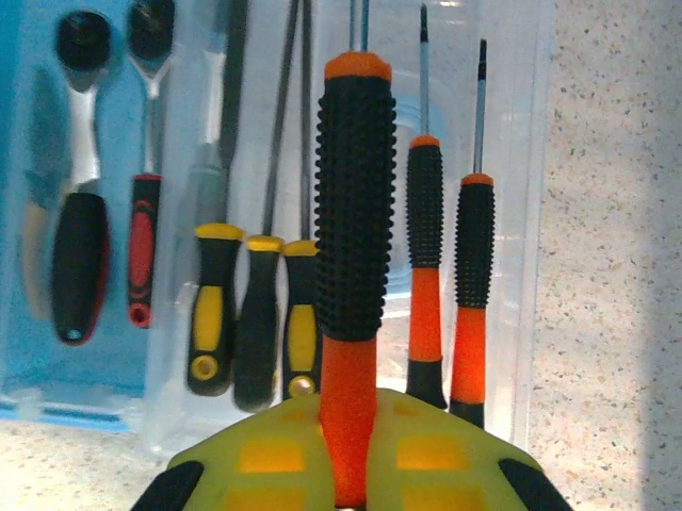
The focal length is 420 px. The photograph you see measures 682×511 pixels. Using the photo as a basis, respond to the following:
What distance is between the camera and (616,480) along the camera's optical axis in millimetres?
250

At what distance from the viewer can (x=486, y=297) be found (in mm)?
143

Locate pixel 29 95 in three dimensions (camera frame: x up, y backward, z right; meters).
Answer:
(0.109, -0.273, -0.208)

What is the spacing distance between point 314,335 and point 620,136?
237 millimetres

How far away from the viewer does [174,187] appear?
18.1 cm

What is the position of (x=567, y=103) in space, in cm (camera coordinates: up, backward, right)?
(9.7, -25.8, 14.0)

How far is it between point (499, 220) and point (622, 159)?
0.085 m

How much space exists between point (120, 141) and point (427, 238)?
0.146 metres

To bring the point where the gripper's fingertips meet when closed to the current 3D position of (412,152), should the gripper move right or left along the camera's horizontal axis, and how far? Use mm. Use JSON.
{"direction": "right", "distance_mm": 24}

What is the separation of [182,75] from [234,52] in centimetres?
3.9

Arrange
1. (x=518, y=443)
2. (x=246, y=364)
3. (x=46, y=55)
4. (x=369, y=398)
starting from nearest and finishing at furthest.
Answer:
(x=369, y=398)
(x=246, y=364)
(x=518, y=443)
(x=46, y=55)

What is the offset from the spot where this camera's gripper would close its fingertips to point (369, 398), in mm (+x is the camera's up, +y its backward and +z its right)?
(11, 21, 3)

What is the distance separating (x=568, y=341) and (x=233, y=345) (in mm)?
209

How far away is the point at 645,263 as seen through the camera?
0.829ft

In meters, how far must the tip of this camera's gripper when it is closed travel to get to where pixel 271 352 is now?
0.055

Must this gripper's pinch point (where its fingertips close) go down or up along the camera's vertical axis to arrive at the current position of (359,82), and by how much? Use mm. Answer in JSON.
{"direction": "up", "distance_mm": 63}

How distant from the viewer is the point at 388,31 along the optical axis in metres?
0.265

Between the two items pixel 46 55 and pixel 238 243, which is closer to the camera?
pixel 238 243

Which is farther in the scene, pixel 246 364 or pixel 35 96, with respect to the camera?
pixel 35 96

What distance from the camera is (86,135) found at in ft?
0.612

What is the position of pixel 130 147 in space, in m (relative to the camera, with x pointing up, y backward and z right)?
(0.052, -0.190, -0.097)

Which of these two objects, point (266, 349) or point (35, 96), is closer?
point (266, 349)

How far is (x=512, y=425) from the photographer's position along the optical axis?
25.5 centimetres

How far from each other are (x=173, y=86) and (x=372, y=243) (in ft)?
0.535

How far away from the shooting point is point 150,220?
178 millimetres

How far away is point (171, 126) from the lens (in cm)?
18.6

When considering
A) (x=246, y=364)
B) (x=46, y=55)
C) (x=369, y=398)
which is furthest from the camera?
(x=46, y=55)
